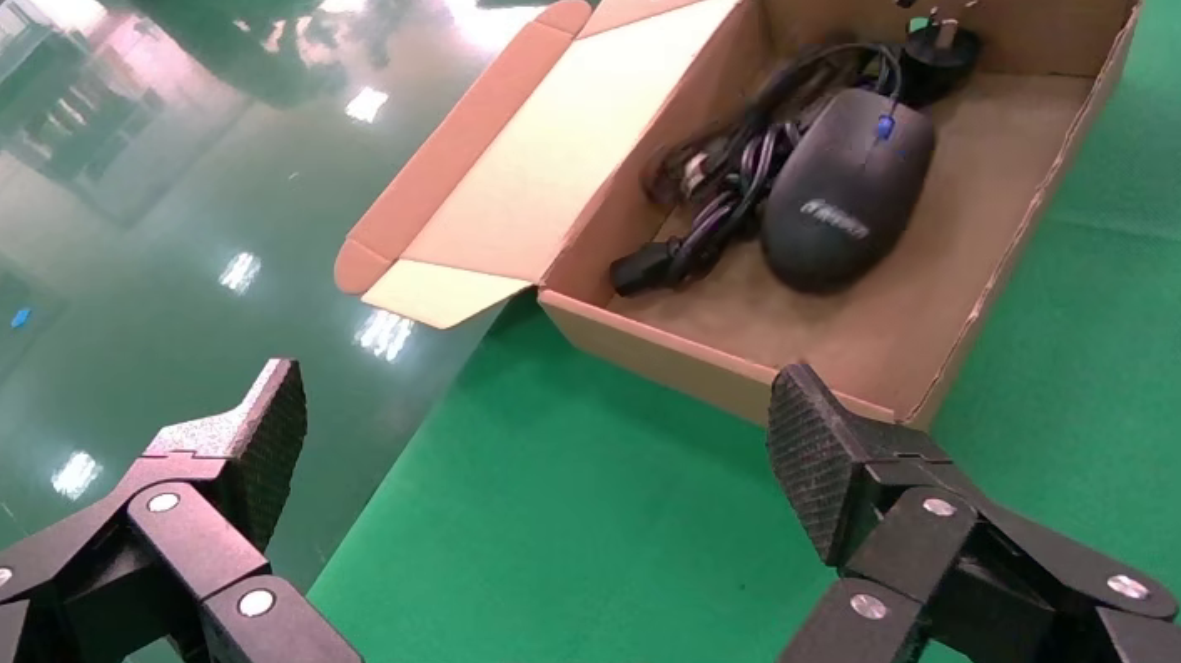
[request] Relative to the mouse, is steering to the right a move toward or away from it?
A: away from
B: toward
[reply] B
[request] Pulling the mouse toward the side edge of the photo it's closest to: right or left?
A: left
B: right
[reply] B
